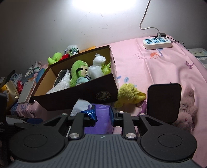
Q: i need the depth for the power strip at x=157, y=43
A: 430 millimeters
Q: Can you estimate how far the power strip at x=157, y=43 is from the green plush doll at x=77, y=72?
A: 433 millimeters
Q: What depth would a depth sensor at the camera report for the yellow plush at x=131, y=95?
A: 247 millimeters
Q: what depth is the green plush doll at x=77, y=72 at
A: 369 millimeters
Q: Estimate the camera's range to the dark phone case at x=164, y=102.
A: 153 millimeters
